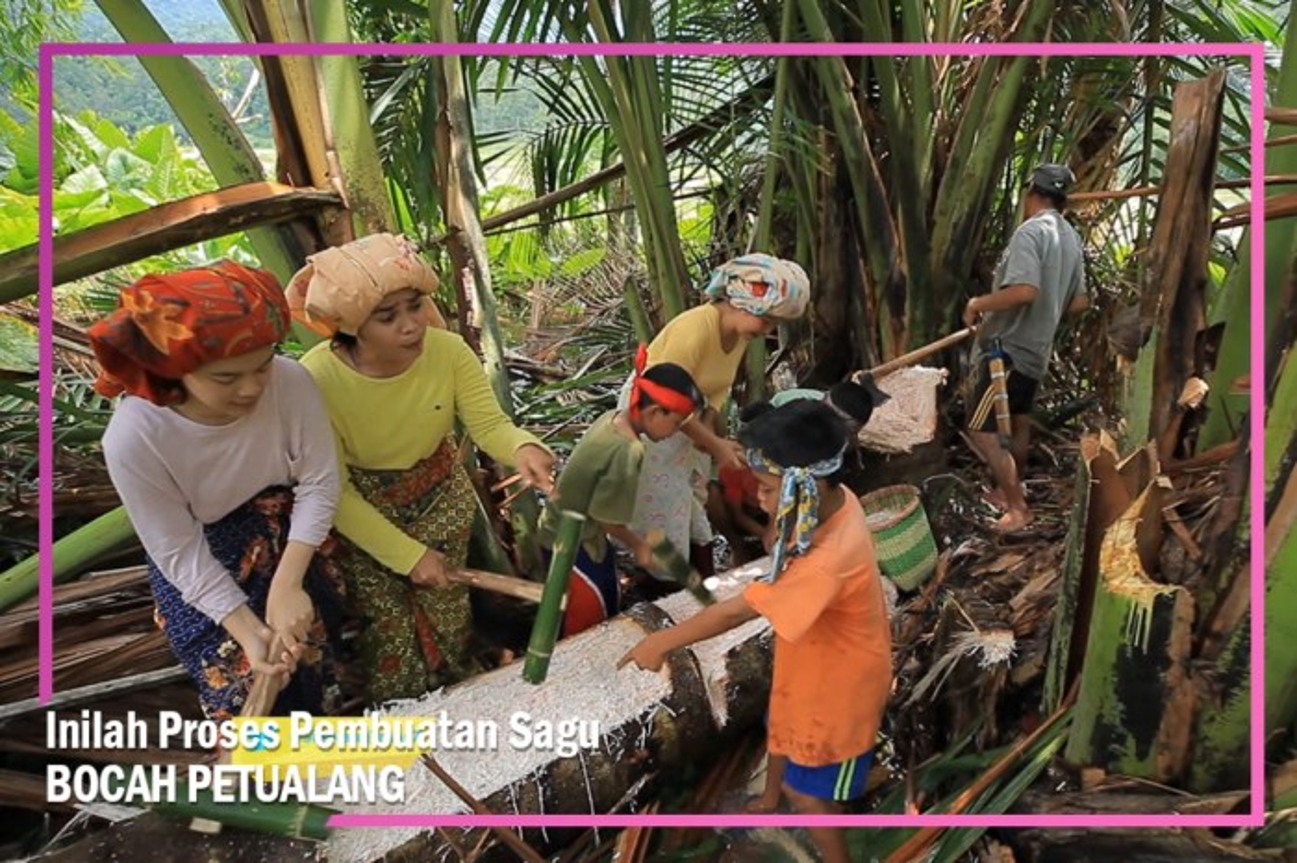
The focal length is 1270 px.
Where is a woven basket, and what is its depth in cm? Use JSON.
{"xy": [901, 534], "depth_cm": 282.4}
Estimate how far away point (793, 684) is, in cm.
216.1
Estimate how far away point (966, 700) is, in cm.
231.6
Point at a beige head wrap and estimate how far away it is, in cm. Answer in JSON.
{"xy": [358, 282], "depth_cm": 207.3}
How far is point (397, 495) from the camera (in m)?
2.392
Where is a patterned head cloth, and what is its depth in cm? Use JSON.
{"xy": [186, 328], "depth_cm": 180.4}
